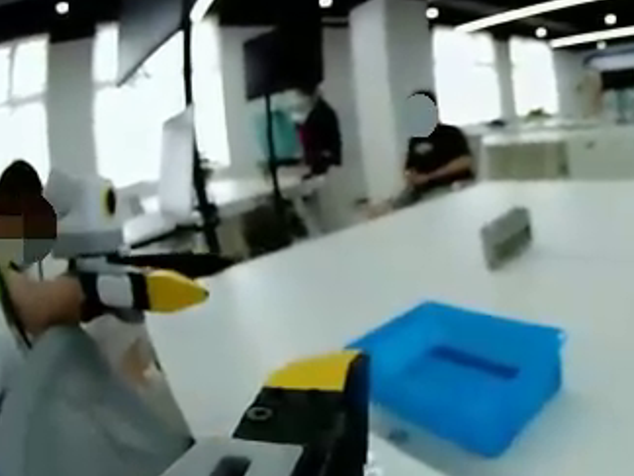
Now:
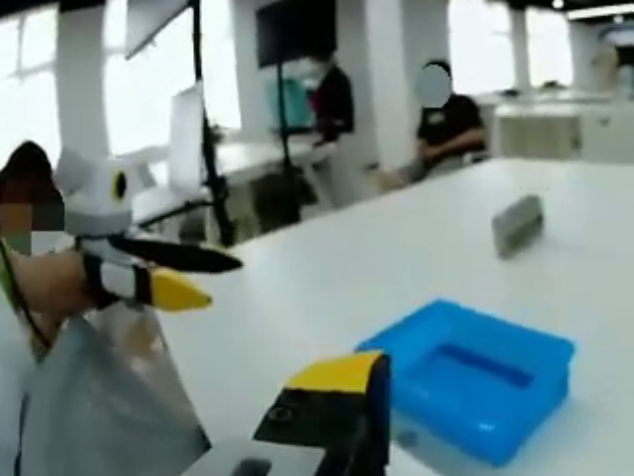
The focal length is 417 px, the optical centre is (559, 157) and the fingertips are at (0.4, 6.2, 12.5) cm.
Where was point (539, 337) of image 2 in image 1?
[527, 329]
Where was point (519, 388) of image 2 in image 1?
[509, 381]
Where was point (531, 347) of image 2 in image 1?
[521, 340]
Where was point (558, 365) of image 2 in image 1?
[549, 356]
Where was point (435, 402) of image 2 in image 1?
[427, 400]
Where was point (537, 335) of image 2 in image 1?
[525, 327]
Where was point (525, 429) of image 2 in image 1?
[518, 422]
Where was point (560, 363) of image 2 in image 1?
[551, 353]
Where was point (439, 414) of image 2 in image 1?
[431, 411]
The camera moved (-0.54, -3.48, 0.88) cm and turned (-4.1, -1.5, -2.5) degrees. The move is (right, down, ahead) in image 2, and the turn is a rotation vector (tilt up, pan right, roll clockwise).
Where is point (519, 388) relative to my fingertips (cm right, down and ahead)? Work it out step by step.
In image 1: (509, 381)
Lens distortion: too large to triangulate
Estimated depth ≈ 33.7 cm
Right of the camera ≈ -3.6 cm
Down from the camera ≈ 21.0 cm
From the fingertips = (right, down, depth) - fingertips = (-3.6, 21.0, 33.7) - (0.4, 6.2, 12.5) = (-4.0, 14.8, 21.2) cm
Between the fingers? no
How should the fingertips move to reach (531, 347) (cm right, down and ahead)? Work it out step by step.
In image 1: (521, 340)
Lens distortion: too large to triangulate
Estimated depth ≈ 34.8 cm
Right of the camera ≈ -2.5 cm
Down from the camera ≈ 17.1 cm
From the fingertips = (right, down, depth) - fingertips = (-2.5, 17.1, 34.8) - (0.4, 6.2, 12.5) = (-2.9, 10.9, 22.3) cm
Between the fingers? no
